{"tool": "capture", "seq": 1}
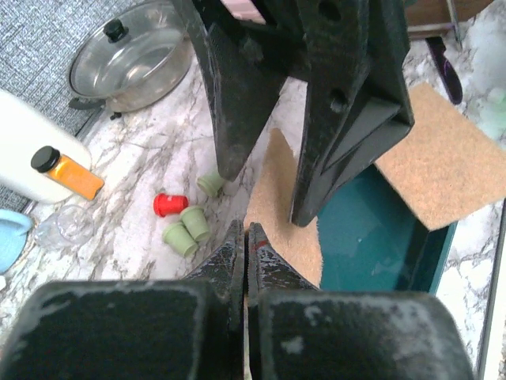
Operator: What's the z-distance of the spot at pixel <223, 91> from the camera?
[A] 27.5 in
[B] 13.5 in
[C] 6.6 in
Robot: [C]
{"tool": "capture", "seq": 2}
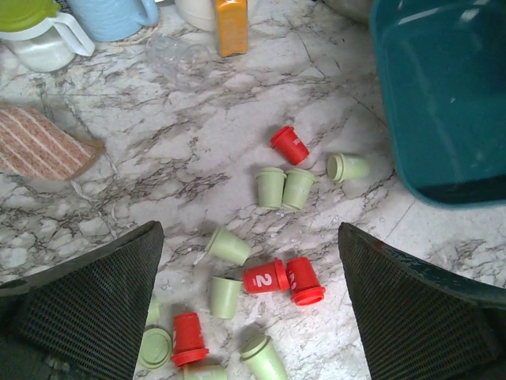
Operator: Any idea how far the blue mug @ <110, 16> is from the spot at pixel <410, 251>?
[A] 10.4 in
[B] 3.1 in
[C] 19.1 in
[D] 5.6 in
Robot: [C]
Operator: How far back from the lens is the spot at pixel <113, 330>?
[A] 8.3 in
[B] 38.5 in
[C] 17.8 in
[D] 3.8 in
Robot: [D]
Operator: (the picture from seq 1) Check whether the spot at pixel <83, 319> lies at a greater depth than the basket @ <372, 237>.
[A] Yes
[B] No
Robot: [B]
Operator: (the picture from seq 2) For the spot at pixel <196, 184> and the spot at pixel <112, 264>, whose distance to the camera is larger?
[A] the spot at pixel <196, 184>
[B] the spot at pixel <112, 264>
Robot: [A]
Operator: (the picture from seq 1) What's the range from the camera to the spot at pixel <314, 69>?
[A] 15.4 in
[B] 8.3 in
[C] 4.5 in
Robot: [C]
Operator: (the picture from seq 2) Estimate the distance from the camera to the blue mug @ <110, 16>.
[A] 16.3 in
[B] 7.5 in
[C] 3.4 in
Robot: [A]
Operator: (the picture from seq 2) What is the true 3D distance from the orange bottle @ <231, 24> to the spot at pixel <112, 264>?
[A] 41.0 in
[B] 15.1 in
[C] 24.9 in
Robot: [B]
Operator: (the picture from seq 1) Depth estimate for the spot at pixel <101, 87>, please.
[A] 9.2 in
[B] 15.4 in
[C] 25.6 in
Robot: [C]
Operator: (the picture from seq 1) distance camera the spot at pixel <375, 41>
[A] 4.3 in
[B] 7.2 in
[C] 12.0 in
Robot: [A]
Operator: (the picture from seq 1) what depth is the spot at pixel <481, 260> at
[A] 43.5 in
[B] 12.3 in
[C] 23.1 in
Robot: [B]
